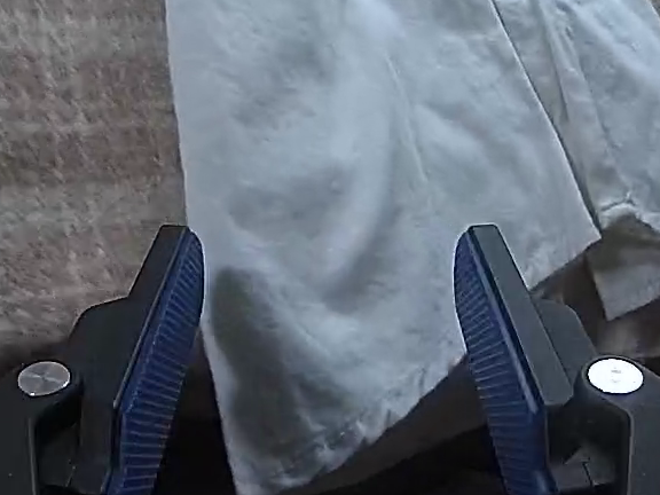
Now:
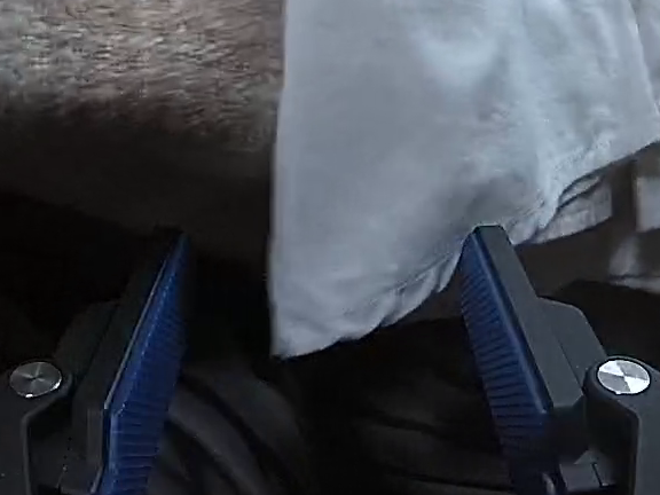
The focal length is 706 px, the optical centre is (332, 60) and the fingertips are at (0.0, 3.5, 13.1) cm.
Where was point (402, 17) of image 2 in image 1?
[278, 226]
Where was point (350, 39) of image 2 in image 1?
[239, 253]
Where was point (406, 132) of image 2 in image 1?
[300, 319]
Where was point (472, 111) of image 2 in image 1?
[349, 290]
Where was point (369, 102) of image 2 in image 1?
[266, 301]
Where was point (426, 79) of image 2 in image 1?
[305, 274]
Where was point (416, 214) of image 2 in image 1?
[326, 385]
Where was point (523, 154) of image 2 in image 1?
[412, 311]
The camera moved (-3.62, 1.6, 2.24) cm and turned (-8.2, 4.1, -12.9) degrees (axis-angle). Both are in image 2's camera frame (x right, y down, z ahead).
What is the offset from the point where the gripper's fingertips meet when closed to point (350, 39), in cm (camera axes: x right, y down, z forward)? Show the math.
Same point in image 1: (239, 253)
Lens distortion: small
Corrected for the turn = (239, 253) rotated by (8.2, -4.1, 12.9) degrees = (161, 120)
Shift in x = 161 − 350 = -189 px
Pixels from centre = 161 − 332 = -171 px
Depth = (focal length × move right − pixels from centre × move ahead) ÷ shift = (706 × (-3.62) − (-171) × 2.24) ÷ (-189) = (-2555.72 − (-383.04)) ÷ (-189) = -2172.68 ÷ (-189) = 11.5 cm
Right of the camera = (x − centre x) × depth ÷ focal length = (350 − 332) × 11.5 ÷ 706 = 0.3 cm
Down from the camera = (y − centre y) × depth ÷ focal length = (39 − 60) × 11.5 ÷ 706 = -0.3 cm
Offset = (right, down, depth) − fingertips = (0.3, -0.3, 11.5) − (0.0, 3.5, 13.1) = (0.3, -3.8, -1.6) cm
Between the fingers? no
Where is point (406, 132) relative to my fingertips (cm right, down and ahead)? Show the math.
Same point in image 1: (300, 319)
Lens distortion: small
Corrected for the turn = (300, 319) rotated by (8.2, -4.1, 12.9) degrees = (207, 193)
Shift in x = 207 − 406 = -199 px
Pixels from centre = 207 − 332 = -125 px
Depth = (focal length × move right − pixels from centre × move ahead) ÷ shift = (706 × (-3.62) − (-125) × 2.24) ÷ (-199) = (-2555.72 − (-280)) ÷ (-199) = -2275.72 ÷ (-199) = 11.4 cm
Right of the camera = (x − centre x) × depth ÷ focal length = (406 − 332) × 11.4 ÷ 706 = 1.2 cm
Down from the camera = (y − centre y) × depth ÷ focal length = (132 − 60) × 11.4 ÷ 706 = 1.2 cm
Offset = (right, down, depth) − fingertips = (1.2, 1.2, 11.4) − (0.0, 3.5, 13.1) = (1.2, -2.3, -1.7) cm
Between the fingers? no
